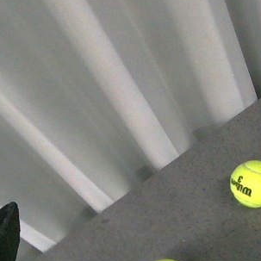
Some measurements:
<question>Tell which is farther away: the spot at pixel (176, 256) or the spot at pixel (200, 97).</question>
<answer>The spot at pixel (200, 97).</answer>
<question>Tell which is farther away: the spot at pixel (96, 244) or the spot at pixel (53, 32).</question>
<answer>The spot at pixel (96, 244).</answer>
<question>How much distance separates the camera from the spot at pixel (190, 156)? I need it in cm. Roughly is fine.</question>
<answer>67 cm.</answer>
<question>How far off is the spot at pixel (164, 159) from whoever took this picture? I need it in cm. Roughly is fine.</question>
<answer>67 cm.</answer>
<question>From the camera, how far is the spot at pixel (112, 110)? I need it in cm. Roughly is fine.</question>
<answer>59 cm.</answer>
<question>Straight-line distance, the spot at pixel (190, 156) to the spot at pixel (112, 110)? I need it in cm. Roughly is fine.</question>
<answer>19 cm.</answer>
